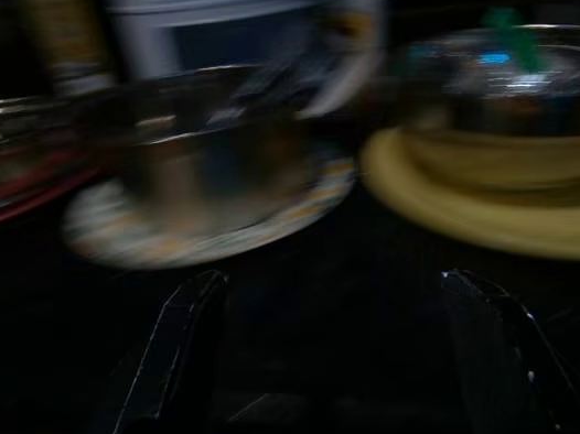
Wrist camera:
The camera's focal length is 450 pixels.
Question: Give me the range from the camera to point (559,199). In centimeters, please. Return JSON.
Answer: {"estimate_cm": 25.0}

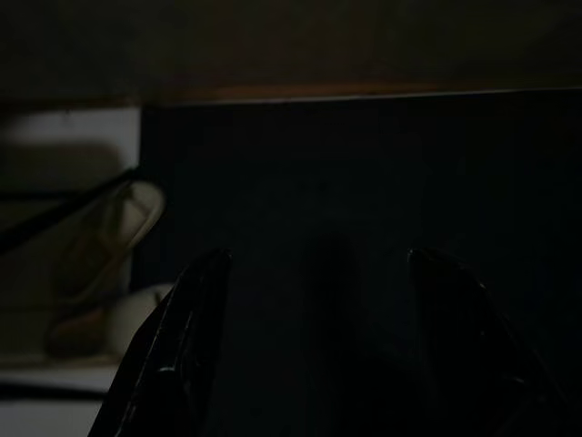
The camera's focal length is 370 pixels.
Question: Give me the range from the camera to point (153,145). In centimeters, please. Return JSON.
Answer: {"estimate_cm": 75.0}

